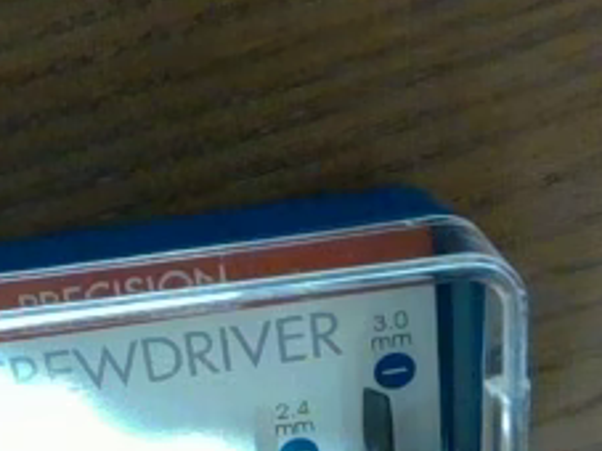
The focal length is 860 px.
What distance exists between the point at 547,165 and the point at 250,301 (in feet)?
0.11

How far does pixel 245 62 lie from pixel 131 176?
0.050 feet

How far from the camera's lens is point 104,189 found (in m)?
0.08

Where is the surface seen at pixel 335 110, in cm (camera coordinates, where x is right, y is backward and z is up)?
(0.3, -8.3, 1.1)

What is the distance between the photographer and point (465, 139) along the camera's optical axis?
3.40 inches

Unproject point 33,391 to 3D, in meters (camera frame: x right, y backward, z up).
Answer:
(-0.023, -0.071, -0.014)

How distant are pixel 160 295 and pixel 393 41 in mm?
32

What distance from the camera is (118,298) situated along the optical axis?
70mm

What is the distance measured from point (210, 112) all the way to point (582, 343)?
46 mm

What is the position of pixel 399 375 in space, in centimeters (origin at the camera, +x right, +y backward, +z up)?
(0.8, -7.7, -1.3)

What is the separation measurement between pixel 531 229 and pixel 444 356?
0.02 meters

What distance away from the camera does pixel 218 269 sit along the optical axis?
7.2 cm

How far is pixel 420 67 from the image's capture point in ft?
0.27

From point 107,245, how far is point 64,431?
1.7 cm

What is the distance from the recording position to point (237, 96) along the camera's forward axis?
0.08 m

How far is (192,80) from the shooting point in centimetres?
8.0

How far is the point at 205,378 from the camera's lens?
73mm

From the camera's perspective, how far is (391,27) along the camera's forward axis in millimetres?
81
